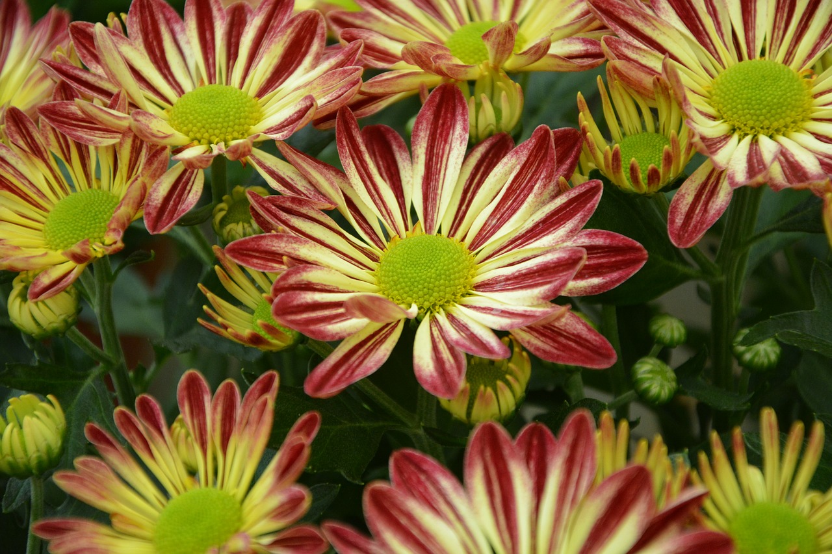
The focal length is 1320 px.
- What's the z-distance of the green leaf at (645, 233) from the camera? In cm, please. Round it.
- The camera is 22 centimeters from the green leaf at (645, 233).
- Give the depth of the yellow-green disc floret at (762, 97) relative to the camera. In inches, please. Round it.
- That's 8 inches.
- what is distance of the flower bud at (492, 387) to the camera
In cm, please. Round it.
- Roughly 21 centimeters.
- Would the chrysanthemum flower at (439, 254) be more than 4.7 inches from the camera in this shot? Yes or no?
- Yes.
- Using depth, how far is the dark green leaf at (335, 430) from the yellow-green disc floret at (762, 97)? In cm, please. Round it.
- It comes to 9 centimeters.
